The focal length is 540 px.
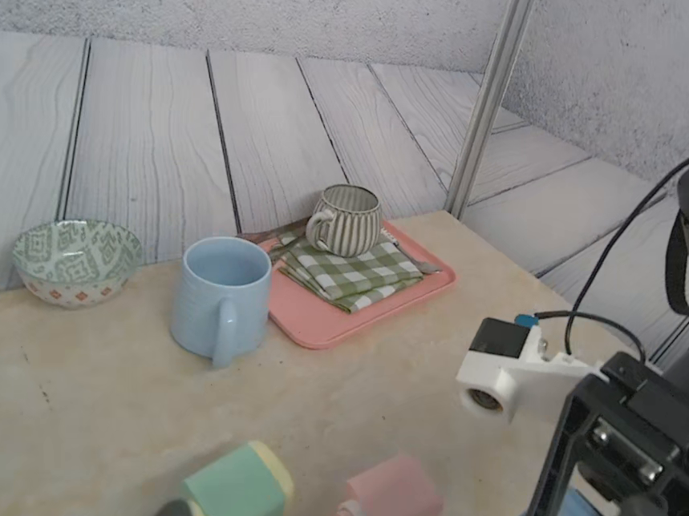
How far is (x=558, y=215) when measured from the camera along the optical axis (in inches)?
32.94

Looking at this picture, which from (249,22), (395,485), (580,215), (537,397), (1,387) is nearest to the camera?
(537,397)

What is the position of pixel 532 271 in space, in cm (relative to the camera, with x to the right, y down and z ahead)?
(31.9, 1.9, 88.1)

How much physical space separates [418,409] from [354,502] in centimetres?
19.6

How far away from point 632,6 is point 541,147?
9.12 inches

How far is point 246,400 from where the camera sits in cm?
53.6

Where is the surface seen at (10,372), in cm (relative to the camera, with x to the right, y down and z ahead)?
(-28.5, 8.9, 50.3)

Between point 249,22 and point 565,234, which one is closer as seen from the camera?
point 249,22

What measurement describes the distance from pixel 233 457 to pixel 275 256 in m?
0.346

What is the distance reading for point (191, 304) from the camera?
54.0cm

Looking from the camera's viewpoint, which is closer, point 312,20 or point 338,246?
point 312,20

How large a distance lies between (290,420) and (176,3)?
414 millimetres

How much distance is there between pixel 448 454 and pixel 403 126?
1.593 feet

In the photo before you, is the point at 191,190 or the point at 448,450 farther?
the point at 191,190

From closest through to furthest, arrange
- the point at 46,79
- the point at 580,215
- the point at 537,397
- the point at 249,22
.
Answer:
the point at 537,397
the point at 46,79
the point at 249,22
the point at 580,215

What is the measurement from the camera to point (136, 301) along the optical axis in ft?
1.996

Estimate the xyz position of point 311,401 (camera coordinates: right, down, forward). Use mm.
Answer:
(-28, 130, 552)

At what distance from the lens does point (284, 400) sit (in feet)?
1.793

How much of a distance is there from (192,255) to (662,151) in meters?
0.631

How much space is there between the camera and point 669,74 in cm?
68.3

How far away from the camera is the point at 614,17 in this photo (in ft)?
2.371

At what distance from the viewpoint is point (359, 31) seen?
710 mm

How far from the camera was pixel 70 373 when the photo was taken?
1.687ft
